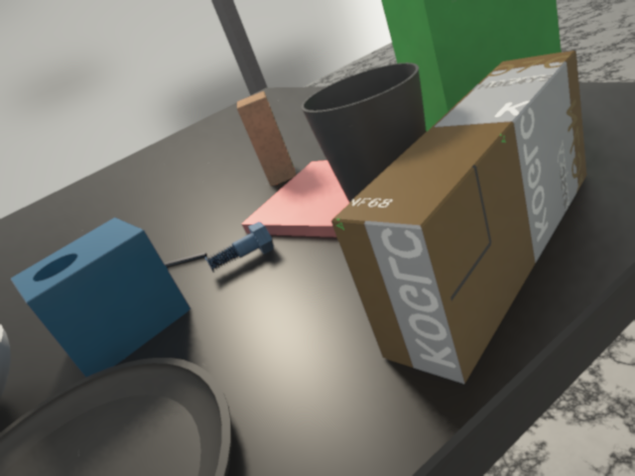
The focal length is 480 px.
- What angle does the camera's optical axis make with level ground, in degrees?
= 28
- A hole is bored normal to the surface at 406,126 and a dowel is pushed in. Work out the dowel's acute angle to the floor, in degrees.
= 7
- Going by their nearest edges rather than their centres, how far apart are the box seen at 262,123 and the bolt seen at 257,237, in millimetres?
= 100
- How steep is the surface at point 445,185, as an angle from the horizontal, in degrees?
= 0
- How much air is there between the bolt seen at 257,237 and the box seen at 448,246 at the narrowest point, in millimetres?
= 123
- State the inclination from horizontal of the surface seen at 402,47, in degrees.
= 90
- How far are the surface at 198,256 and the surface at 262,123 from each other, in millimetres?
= 127
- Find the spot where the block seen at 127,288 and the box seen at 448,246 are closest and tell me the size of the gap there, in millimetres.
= 140
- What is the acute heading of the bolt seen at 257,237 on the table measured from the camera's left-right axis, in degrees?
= 25
